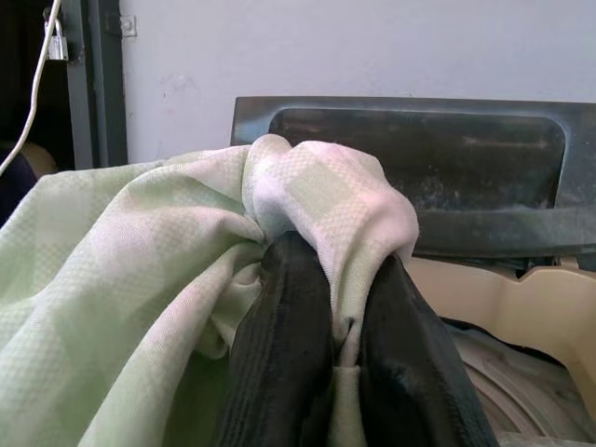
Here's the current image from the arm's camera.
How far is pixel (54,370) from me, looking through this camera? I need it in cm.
approx. 6.4 centimeters
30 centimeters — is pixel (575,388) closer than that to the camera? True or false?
false
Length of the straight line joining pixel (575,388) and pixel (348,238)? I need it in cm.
approx. 51.1 centimeters
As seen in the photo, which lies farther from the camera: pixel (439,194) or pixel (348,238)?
pixel (439,194)
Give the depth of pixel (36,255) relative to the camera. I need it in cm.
approx. 8.6 centimeters
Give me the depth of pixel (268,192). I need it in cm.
approx. 8.1 centimeters
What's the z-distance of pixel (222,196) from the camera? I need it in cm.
approx. 9.7 centimeters
